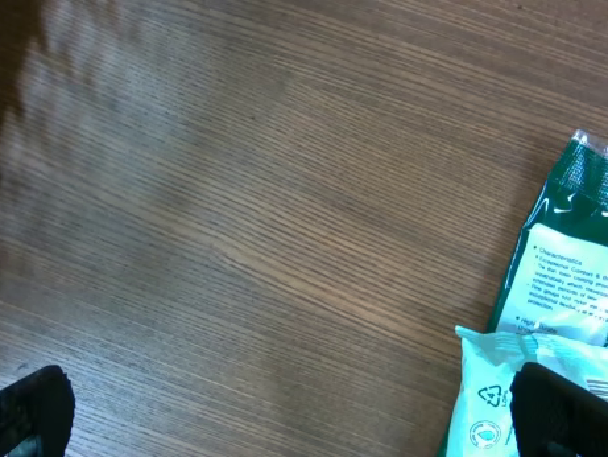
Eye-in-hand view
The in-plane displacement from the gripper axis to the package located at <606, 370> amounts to 13.8 cm right and 6.3 cm down.
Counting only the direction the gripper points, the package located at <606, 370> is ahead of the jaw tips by 7.3 cm.
